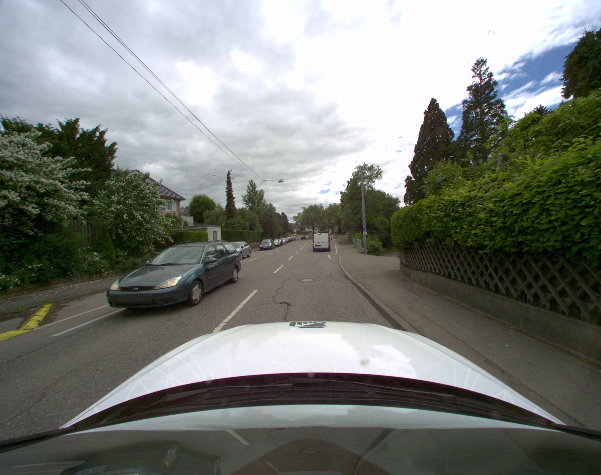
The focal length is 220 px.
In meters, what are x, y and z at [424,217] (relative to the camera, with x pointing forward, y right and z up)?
(5.12, 2.74, 0.42)

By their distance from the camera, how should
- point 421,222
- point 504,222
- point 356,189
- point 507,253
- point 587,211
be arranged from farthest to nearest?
1. point 356,189
2. point 421,222
3. point 507,253
4. point 504,222
5. point 587,211

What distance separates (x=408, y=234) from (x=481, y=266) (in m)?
2.43

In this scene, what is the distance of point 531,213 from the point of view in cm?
273

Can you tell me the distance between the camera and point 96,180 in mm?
13421

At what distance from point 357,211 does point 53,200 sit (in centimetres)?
3384

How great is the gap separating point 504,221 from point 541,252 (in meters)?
0.54

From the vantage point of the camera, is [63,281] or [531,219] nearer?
[531,219]

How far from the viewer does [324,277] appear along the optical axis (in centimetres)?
836

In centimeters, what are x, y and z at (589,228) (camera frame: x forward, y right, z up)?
(225, 285, 8)

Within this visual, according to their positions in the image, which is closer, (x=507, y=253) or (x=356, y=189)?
(x=507, y=253)

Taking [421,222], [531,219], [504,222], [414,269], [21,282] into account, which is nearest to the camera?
[531,219]

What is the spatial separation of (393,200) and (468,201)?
182 ft

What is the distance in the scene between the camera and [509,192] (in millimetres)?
3085

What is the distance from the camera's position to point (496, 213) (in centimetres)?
326

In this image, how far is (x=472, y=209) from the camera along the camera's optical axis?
12.3 feet

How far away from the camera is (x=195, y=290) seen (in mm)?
5411

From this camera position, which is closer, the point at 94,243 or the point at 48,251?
the point at 48,251

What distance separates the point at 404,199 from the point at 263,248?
33156 mm

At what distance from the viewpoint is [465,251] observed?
4241mm

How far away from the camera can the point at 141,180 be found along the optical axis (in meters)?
11.7

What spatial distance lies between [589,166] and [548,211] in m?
0.52

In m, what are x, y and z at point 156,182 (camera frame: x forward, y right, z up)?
(11.98, -7.89, 2.83)
